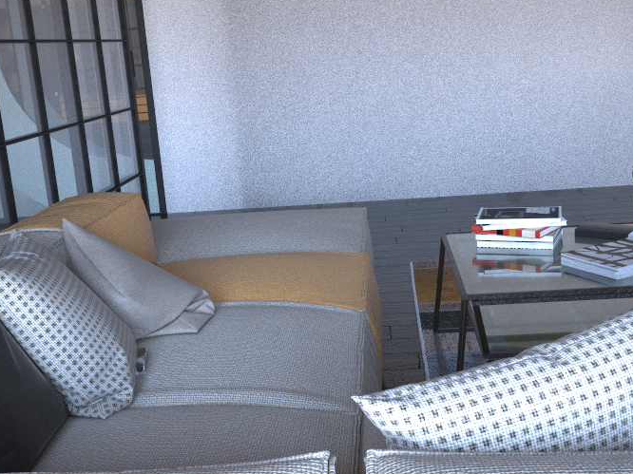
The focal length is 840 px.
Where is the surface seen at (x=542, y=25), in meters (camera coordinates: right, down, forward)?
(1.48, -1.39, 5.54)

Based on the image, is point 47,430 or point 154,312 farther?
point 154,312

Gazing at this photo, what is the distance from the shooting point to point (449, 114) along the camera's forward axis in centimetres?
571

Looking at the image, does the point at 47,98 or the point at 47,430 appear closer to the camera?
the point at 47,430

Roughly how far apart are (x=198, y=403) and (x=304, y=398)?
0.22 metres

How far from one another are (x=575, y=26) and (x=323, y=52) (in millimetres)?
1664

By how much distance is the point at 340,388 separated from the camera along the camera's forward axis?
1807mm

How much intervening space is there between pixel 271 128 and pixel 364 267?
3.16 metres

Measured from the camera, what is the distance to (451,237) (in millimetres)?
2906

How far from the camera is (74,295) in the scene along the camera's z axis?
1759 millimetres

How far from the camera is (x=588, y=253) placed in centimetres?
246

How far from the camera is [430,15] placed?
5571 mm

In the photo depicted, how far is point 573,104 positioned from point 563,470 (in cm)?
515

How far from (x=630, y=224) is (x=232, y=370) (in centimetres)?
169

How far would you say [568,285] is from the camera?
2275 mm

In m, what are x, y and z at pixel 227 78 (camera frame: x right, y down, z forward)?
(-0.61, -1.08, 5.76)

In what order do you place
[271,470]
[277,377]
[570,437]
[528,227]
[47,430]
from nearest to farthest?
1. [271,470]
2. [570,437]
3. [47,430]
4. [277,377]
5. [528,227]

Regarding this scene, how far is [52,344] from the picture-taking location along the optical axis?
165cm

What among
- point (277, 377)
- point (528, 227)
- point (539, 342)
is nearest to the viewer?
point (277, 377)

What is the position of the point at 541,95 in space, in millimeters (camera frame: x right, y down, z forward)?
(1506, -949, 5640)

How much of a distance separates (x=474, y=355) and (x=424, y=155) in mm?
3052

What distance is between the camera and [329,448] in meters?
1.54

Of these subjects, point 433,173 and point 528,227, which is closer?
point 528,227
